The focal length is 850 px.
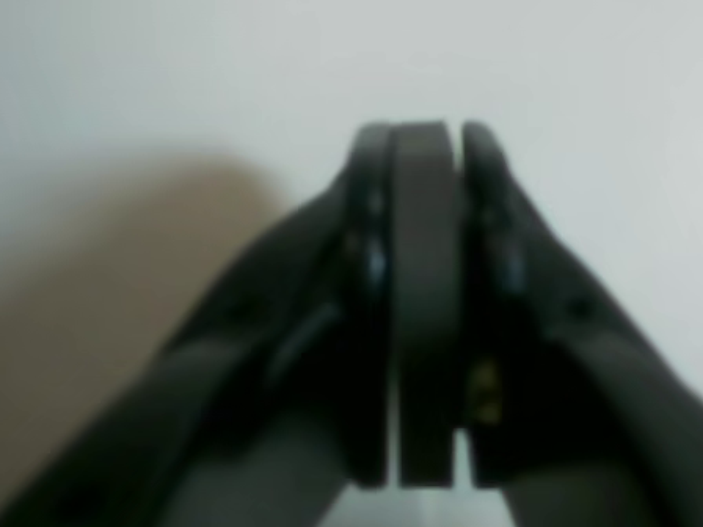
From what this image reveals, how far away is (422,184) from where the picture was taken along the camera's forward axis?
0.103m

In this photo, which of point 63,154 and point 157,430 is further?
point 63,154

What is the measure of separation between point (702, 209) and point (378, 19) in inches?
2.72

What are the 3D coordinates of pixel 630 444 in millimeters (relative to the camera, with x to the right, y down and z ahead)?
(22, 14, 67)

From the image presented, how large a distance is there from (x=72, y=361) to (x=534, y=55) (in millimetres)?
108

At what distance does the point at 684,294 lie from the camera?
0.490ft

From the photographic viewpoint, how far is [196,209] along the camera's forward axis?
0.169 metres

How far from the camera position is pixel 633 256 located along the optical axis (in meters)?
0.151

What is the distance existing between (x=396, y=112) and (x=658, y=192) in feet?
0.165

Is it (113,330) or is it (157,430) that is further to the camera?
(113,330)

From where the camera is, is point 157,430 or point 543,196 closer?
point 157,430

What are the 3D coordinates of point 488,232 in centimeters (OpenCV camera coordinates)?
(1.6, -0.3, 9.5)

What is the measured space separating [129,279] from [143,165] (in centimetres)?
2.3

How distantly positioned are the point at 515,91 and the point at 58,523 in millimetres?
116

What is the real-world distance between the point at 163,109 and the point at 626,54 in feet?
0.292

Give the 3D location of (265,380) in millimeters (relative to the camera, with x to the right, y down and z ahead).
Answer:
(-8, 11, 79)

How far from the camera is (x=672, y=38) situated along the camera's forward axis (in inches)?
5.82

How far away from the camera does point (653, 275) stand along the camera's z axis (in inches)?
5.92

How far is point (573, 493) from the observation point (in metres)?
0.079

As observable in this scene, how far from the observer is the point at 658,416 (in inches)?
2.72

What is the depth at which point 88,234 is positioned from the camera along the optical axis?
174 millimetres
